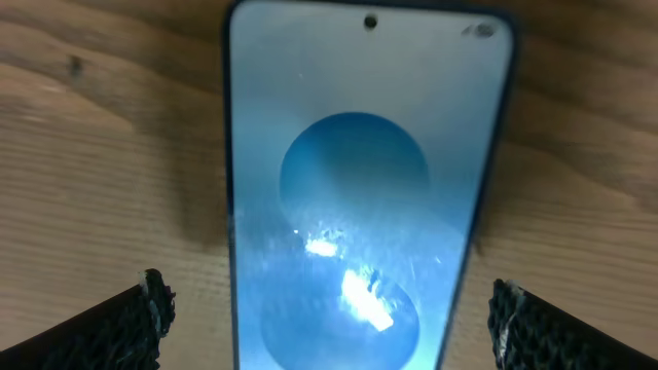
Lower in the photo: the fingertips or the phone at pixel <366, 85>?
The fingertips
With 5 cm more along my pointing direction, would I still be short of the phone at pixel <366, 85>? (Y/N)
N
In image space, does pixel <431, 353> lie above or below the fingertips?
Below
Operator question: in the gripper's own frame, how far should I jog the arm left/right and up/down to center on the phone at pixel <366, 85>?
Right: 11 mm, then up: 56 mm
